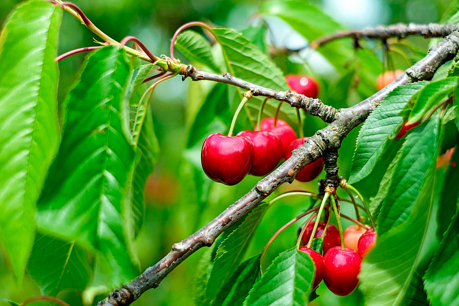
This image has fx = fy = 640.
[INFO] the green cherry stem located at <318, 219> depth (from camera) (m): 0.28
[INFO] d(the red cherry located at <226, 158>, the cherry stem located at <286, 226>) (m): 0.04
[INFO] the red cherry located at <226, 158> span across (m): 0.02
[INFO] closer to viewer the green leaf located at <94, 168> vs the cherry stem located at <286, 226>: green leaf
